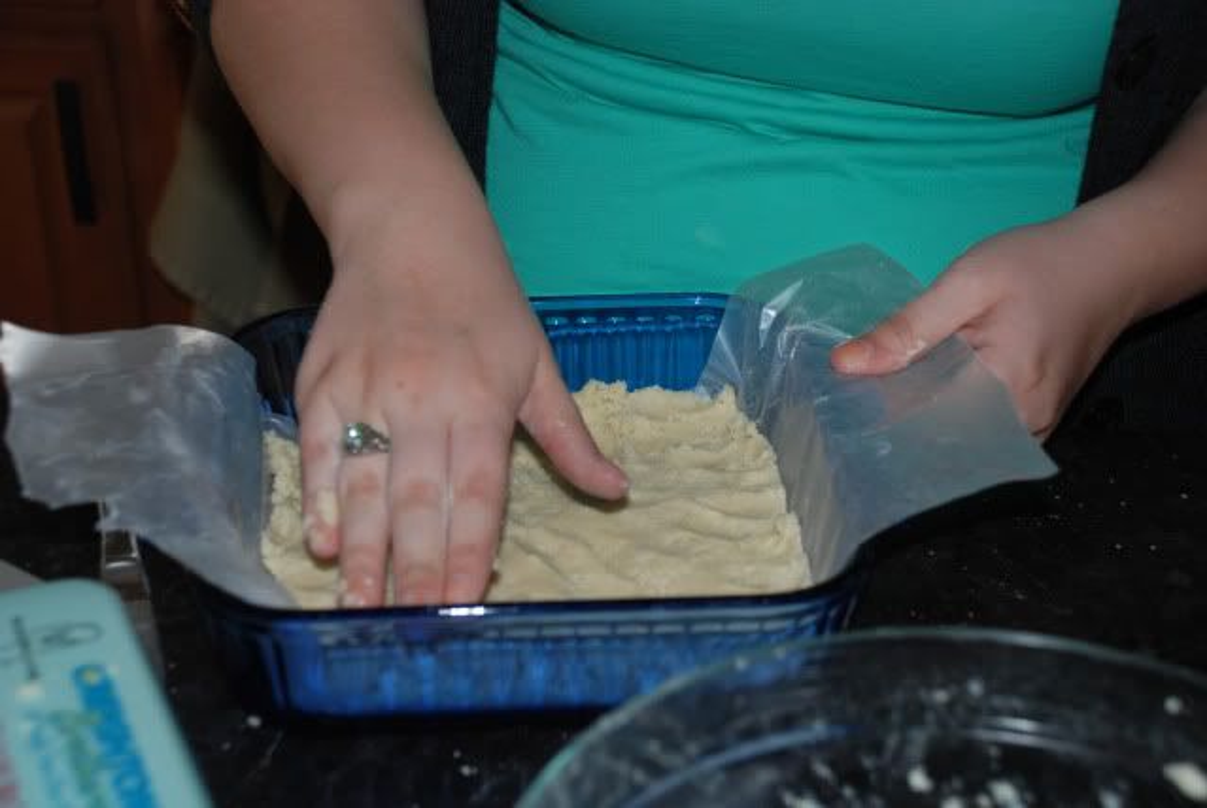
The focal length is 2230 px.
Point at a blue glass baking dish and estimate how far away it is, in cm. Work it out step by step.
Location: (527, 629)
Edge pixels: (233, 680), (867, 544)
Apparent span = √((867 − 233)² + (680 − 544)²) = 648 px
True span ≈ 20.7 cm
Depth = focal length × true span / apparent span = 2230 × 20.7 / 648 = 71.2 cm
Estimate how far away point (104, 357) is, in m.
0.794
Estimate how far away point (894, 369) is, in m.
0.839
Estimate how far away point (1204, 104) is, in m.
0.965
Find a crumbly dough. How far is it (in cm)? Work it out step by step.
Location: (601, 542)
Edge pixels: (261, 542), (782, 497)
Apparent span = √((782 − 261)² + (542 − 497)²) = 523 px
True span ≈ 19.7 cm
Depth = focal length × true span / apparent span = 2230 × 19.7 / 523 = 84.0 cm
